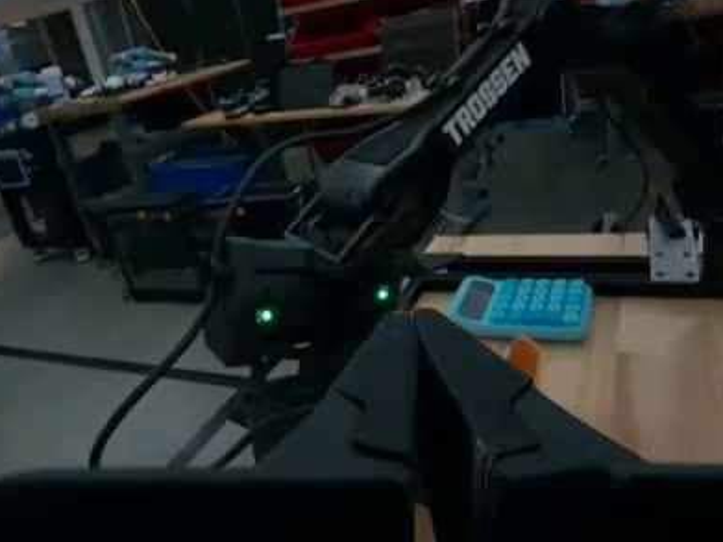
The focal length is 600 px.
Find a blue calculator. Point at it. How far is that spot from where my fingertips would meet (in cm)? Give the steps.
Where the fingertips would meet: at (403, 339), depth ≈ 11.0 cm
Blue calculator: at (518, 306), depth ≈ 68.3 cm
Forward = object depth - fingertip depth = 68.3 - 11.0 = 57.3 cm
Right of the fingertips ≈ 18.5 cm
Down from the fingertips ≈ 6.3 cm
Distance = √(forward² + right² + down²) = √(57.3² + 18.5² + 6.3²) = 60.5 cm
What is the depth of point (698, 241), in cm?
72.0
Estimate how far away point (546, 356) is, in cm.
62.9
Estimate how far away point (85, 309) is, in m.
3.121
